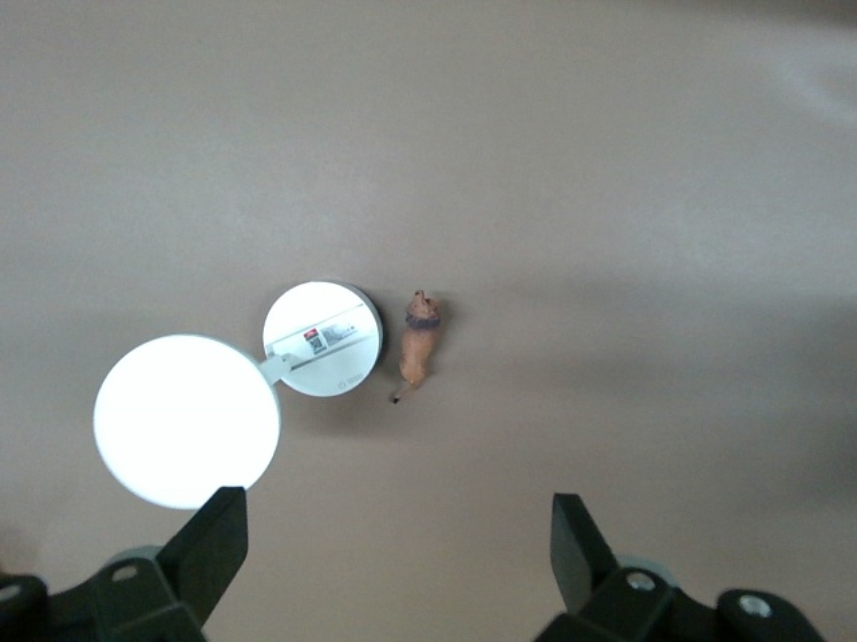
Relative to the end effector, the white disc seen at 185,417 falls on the left.
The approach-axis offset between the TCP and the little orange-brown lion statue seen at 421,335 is 33.1 cm.
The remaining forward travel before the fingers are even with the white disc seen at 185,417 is 17.3 cm.
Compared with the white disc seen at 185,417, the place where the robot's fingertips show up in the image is lower.
